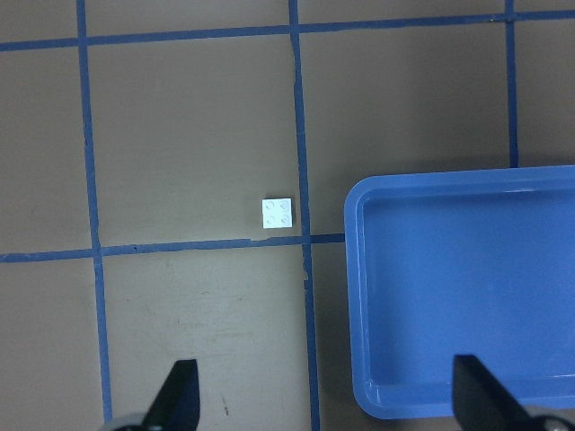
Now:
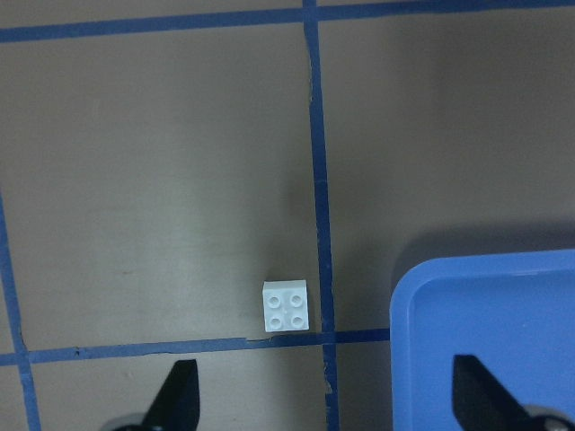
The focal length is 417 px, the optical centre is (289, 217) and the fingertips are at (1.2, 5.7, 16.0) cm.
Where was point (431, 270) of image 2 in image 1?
[371, 183]
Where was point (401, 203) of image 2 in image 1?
[355, 147]
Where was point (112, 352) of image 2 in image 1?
[159, 248]
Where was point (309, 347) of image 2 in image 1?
[293, 246]
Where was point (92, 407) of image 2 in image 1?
[142, 288]
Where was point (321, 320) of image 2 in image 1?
[301, 226]
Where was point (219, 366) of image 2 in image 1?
[231, 259]
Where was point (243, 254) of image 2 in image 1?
[249, 180]
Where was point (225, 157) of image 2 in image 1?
[238, 117]
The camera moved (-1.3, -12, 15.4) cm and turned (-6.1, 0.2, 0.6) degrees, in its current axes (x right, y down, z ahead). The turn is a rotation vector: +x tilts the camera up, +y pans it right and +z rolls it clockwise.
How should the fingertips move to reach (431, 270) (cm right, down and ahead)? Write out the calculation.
Same point in image 1: (371, 183)
Lens distortion: small
With the camera's turn undone = (371, 183) rotated by (6.1, -0.2, -0.6) degrees = (370, 137)
Disparity in y = 137 - 270 = -133 px
Pixels from centre = 137 - 217 = -80 px
Depth = (focal length * move down - pixels from centre * move ahead) / disparity = (417 * (-12) - (-80) * 15.4) / (-133) = (-5004 - (-1232)) / (-133) = -3772 / (-133) = 28.4 cm
Right of the camera = (x - centre x) * depth / focal length = (431 - 289) * 28.4 / 417 = 9.7 cm
Down from the camera = (y - centre y) * depth / focal length = (270 - 217) * 28.4 / 417 = 3.6 cm
From the fingertips = (right, down, depth) - fingertips = (9.7, 3.6, 28.4) - (1.2, 5.7, 16.0) = (8.5, -2.1, 12.4) cm
Between the fingers? no
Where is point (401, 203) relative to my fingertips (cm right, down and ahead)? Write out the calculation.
Same point in image 1: (355, 147)
Lens distortion: small
With the camera's turn undone = (355, 147) rotated by (6.1, -0.2, -0.6) degrees = (354, 100)
Disparity in y = 100 - 203 = -103 px
Pixels from centre = 100 - 217 = -117 px
Depth = (focal length * move down - pixels from centre * move ahead) / disparity = (417 * (-12) - (-117) * 15.4) / (-103) = (-5004 - (-1801.8)) / (-103) = -3202.2 / (-103) = 31.1 cm
Right of the camera = (x - centre x) * depth / focal length = (401 - 289) * 31.1 / 417 = 8.4 cm
Down from the camera = (y - centre y) * depth / focal length = (203 - 217) * 31.1 / 417 = -1.0 cm
From the fingertips = (right, down, depth) - fingertips = (8.4, -1.0, 31.1) - (1.2, 5.7, 16.0) = (7.2, -6.7, 15.1) cm
Between the fingers? no
